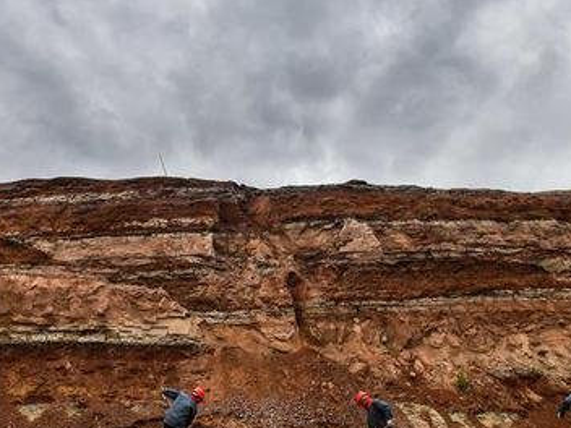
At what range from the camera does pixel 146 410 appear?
1392 cm

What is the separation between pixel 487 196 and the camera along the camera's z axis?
21.2 meters

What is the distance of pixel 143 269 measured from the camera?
706 inches

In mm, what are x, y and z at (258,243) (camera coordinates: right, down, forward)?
(-733, 821, 19410)

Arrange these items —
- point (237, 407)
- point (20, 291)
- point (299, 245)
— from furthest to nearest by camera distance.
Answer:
point (299, 245), point (20, 291), point (237, 407)

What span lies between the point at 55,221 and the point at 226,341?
21.1 ft

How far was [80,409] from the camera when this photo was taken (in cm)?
1391

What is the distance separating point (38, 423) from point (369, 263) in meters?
9.14

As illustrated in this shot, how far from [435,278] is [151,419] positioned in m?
8.47

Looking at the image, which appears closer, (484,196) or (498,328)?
(498,328)

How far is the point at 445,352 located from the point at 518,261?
3.79 m

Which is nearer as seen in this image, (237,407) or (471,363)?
(237,407)

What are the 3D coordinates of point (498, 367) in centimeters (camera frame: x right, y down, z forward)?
(491, 354, 1660)

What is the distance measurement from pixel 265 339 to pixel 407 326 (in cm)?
358

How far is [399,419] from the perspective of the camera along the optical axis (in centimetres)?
1441

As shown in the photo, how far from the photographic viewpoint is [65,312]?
1638 cm

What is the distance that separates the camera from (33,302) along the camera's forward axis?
646 inches

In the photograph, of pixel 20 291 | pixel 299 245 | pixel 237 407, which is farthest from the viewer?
pixel 299 245

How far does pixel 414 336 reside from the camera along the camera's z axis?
1735 cm

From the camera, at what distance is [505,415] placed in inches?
595

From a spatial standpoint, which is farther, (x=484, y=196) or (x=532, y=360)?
(x=484, y=196)

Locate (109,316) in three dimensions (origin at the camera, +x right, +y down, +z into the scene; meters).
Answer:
(-4.09, 2.40, 16.44)

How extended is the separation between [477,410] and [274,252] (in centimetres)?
680
